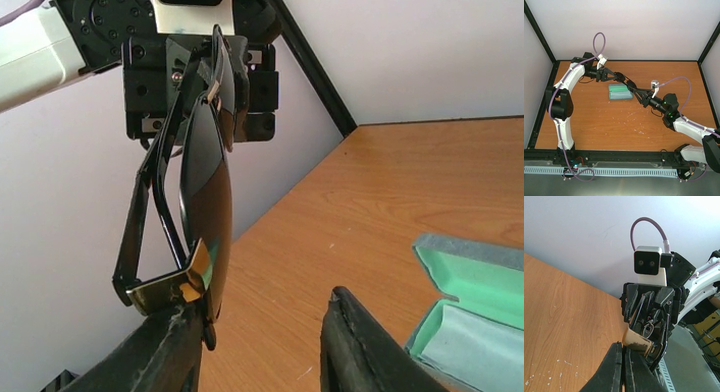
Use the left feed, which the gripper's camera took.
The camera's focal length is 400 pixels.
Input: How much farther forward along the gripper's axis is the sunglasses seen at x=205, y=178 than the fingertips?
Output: 0.9cm
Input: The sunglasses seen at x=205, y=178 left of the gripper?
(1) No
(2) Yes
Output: 2
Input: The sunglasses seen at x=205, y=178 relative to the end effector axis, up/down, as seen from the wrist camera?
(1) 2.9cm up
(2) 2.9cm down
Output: 1
